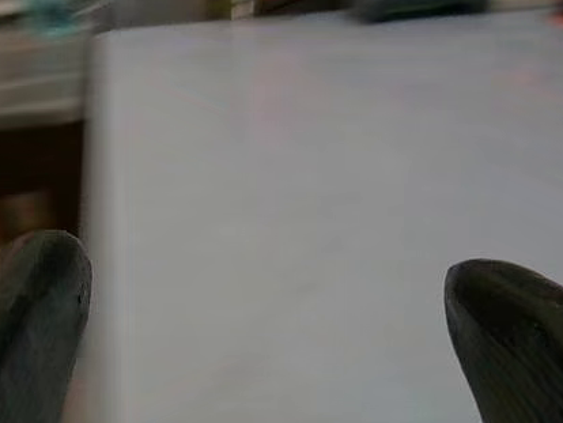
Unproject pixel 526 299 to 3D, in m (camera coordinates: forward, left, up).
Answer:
(0.082, -0.035, -0.013)

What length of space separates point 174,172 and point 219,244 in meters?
0.097

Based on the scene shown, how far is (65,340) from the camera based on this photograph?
84 mm

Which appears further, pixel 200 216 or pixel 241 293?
pixel 200 216

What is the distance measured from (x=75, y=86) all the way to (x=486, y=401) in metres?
0.528

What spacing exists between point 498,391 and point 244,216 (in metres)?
0.228

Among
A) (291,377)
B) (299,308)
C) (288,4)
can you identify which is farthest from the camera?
(288,4)

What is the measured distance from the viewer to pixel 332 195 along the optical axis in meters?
0.326

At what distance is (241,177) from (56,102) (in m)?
0.238

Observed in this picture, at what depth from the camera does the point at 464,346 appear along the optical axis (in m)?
0.096

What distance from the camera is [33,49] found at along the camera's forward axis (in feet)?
2.275

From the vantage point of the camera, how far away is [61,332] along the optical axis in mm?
81

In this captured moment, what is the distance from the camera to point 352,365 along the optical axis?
0.201 m

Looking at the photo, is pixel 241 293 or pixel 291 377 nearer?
pixel 291 377

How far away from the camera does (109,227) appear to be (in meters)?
0.296

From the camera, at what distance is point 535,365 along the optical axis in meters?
0.075

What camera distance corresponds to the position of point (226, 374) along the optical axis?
0.648 feet

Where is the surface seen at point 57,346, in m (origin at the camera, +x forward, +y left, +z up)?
(0.079, 0.034, -0.020)

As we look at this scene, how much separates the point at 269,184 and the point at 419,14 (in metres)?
0.549

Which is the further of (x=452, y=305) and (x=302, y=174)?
(x=302, y=174)

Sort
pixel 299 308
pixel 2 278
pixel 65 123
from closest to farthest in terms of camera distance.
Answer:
1. pixel 2 278
2. pixel 299 308
3. pixel 65 123

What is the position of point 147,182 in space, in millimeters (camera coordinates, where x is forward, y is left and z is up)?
(344, 86, 18)

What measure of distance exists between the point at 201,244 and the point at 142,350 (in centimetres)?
8.0
